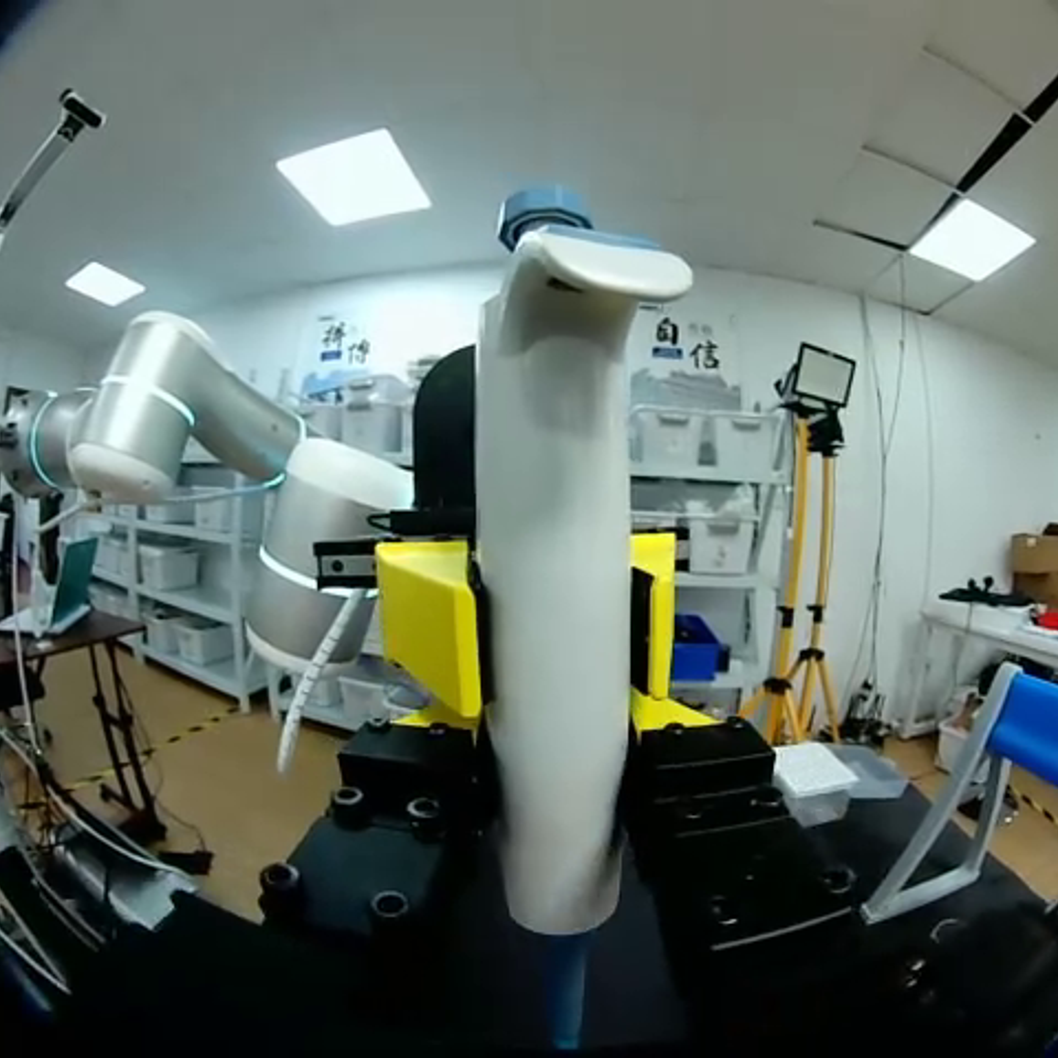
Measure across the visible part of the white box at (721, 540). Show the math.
Physical size ≈ 22.3 cm
Edges: (721, 516), (721, 574)
Size in pixels = 574 − 516 = 58 px
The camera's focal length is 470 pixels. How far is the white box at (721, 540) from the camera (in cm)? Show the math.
Distance from the camera = focal length × physical size / size in pixels = 470 × 22.3 / 58 = 180.7 cm
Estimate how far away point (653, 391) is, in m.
2.317
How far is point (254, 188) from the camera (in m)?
1.475
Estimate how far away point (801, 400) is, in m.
1.528
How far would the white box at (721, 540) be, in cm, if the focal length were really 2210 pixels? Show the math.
Distance from the camera = focal length × physical size / size in pixels = 2210 × 22.3 / 58 = 849.7 cm
